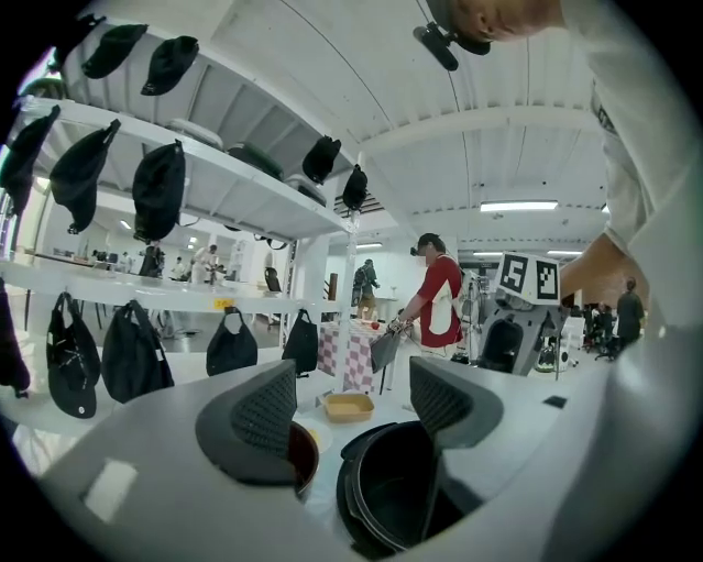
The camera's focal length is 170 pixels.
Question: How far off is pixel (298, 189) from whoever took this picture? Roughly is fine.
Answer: 31 inches

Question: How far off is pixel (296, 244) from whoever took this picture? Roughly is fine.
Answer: 50 inches

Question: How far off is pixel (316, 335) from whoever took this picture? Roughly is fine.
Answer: 24 inches

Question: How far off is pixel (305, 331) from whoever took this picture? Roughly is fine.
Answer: 23 inches

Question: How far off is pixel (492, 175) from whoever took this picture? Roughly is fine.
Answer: 66 inches

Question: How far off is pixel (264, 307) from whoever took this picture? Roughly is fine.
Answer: 20 inches

